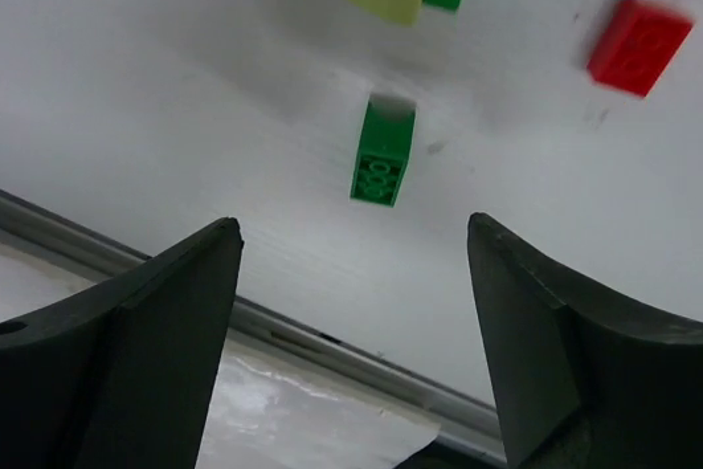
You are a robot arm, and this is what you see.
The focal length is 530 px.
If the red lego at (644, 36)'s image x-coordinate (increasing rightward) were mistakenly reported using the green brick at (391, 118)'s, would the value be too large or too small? Too small.
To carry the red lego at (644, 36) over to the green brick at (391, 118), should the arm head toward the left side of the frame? Yes.
